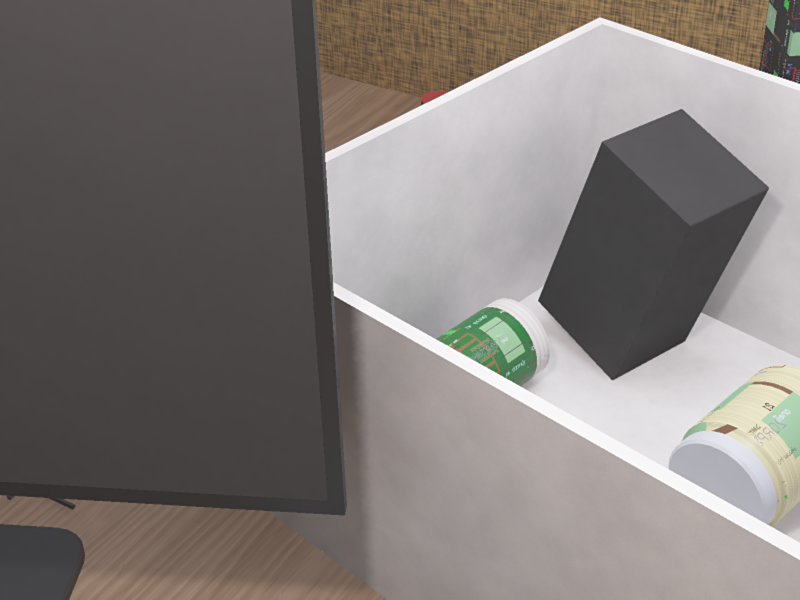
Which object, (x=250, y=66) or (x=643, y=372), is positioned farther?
(x=643, y=372)

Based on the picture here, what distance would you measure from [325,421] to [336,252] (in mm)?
231

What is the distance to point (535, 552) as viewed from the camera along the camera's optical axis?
71.0cm

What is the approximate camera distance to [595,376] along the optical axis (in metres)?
1.023

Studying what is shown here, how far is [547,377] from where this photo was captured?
1023 mm

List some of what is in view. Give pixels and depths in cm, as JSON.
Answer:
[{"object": "box", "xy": [649, 241], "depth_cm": 92.6}]

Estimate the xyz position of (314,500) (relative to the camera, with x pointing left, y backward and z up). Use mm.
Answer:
(47, -732, -110)

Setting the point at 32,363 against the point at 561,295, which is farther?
the point at 561,295

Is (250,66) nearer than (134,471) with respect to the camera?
Yes

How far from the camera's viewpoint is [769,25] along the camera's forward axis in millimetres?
984

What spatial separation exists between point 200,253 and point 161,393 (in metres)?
0.094

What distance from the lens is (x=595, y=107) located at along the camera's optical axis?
1.072m

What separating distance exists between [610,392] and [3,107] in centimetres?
54.7

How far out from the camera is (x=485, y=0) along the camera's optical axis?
4.561 ft

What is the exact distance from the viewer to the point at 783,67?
96.0 centimetres

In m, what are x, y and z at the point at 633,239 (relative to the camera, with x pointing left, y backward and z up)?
(-0.164, -0.939, 0.043)

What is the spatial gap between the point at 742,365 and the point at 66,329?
0.559 m

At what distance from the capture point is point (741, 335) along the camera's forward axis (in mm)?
1061
